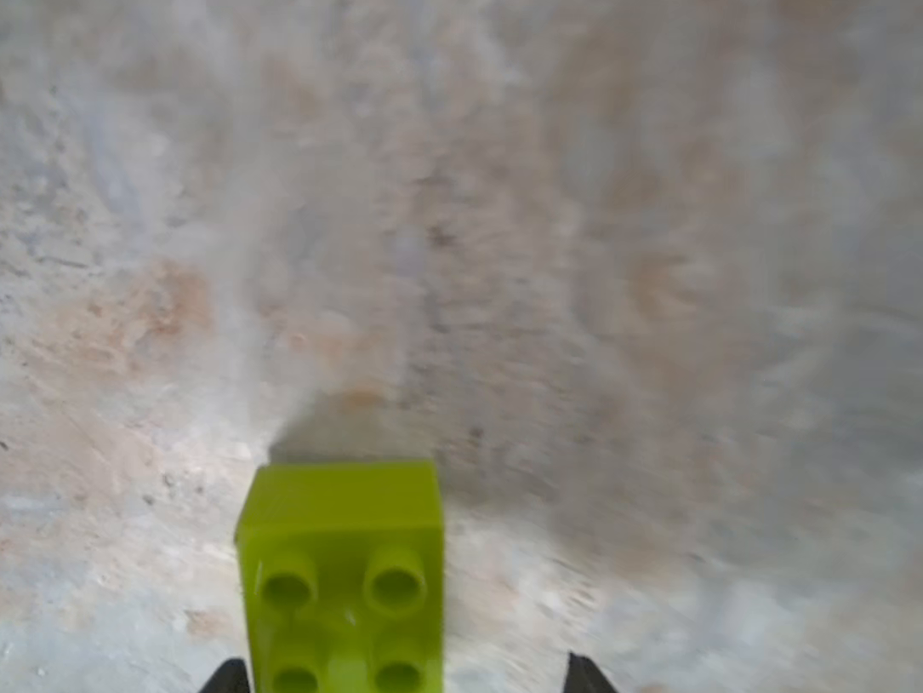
(1) How far left/right, up/down and in/out from the fingertips is the lime lego brick near (341, 541)?
Solution: 1.0 cm to the left, then 2.6 cm up, then 0.2 cm forward
